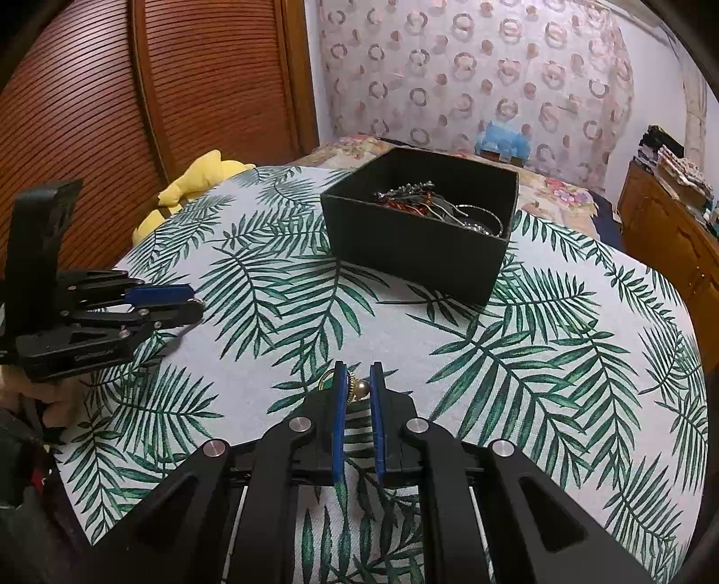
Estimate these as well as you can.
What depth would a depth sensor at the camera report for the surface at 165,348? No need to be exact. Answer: 0.17 m.
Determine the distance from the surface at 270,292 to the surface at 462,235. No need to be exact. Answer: 0.14 m.
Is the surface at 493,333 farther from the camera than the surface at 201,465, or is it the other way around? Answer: The surface at 493,333.
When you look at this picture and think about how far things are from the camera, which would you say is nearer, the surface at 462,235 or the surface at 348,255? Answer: The surface at 462,235.
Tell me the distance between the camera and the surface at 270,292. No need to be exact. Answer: 0.20 m.
